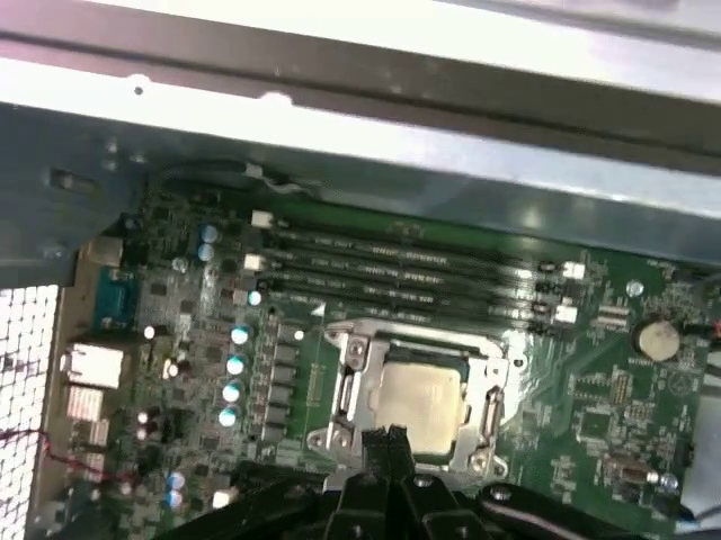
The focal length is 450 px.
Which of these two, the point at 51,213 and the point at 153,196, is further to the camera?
the point at 153,196

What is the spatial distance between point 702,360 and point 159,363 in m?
0.28

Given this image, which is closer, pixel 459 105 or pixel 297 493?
pixel 459 105

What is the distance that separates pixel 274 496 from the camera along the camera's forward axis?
103mm

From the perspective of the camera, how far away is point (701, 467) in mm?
239

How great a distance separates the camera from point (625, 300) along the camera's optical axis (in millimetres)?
224

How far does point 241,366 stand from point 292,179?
0.306ft

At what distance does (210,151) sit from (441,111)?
0.10 meters

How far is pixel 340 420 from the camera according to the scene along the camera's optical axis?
0.22 metres

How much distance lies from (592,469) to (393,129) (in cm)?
22.7

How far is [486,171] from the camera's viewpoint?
7.4 centimetres

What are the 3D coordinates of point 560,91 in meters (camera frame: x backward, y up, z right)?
(-0.072, 0.030, 0.033)

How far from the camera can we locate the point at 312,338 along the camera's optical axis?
0.23 meters

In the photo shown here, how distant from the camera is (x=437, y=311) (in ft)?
0.73

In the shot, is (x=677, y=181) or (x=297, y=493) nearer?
(x=677, y=181)

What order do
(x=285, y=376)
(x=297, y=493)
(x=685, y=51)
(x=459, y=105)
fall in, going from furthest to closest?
1. (x=685, y=51)
2. (x=285, y=376)
3. (x=297, y=493)
4. (x=459, y=105)

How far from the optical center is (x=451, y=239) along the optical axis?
0.22m

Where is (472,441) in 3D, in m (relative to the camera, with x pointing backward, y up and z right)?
(-0.219, -0.082, 0.056)

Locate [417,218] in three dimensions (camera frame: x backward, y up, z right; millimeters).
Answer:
(-222, 28, 29)

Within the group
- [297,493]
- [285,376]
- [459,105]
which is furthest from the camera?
[285,376]

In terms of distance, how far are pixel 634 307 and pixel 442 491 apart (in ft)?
0.56

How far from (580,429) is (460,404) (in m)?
0.07

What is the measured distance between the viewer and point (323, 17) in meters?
0.25
